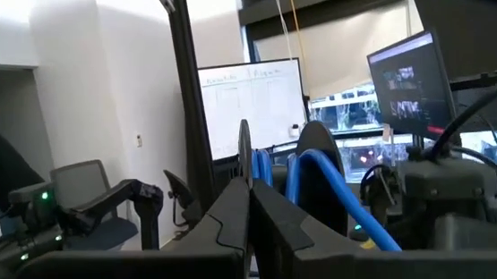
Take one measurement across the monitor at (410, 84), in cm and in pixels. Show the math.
Physical size ≈ 32.4 cm
Edges: (400, 41), (424, 137)
Apparent size = √((424 - 400)² + (137 - 41)²) = 99 px
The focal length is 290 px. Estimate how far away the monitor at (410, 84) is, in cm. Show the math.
Distance from the camera = focal length · physical size / apparent size = 290 · 32.4 / 99 = 94.9 cm
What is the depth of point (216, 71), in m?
2.90
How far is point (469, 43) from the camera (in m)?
2.52
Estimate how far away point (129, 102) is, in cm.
287.7
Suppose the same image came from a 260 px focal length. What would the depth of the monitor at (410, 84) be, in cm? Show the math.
Distance from the camera = focal length · physical size / apparent size = 260 · 32.4 / 99 = 85.1 cm
